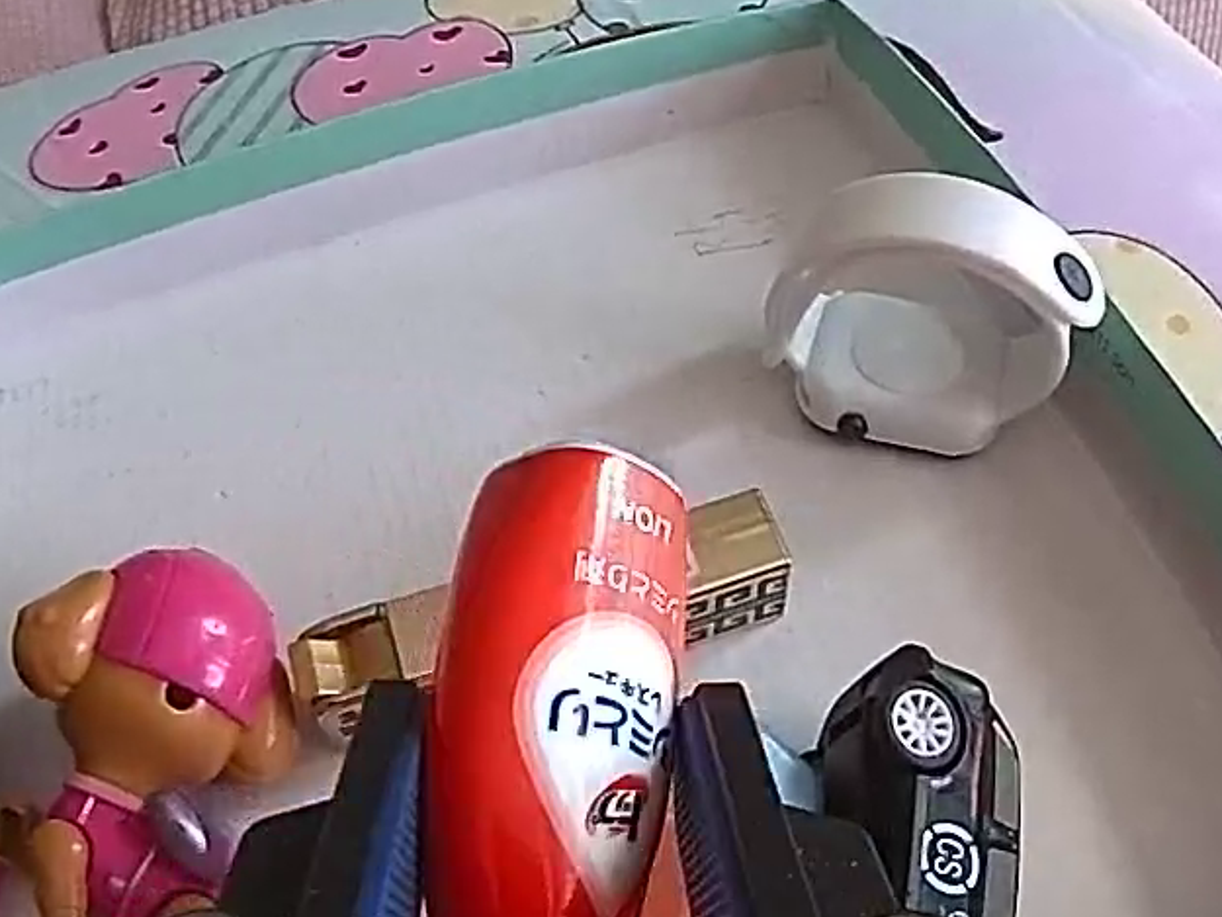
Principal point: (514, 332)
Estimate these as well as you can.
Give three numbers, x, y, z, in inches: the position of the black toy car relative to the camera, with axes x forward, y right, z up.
(5.9, 2.0, -1.8)
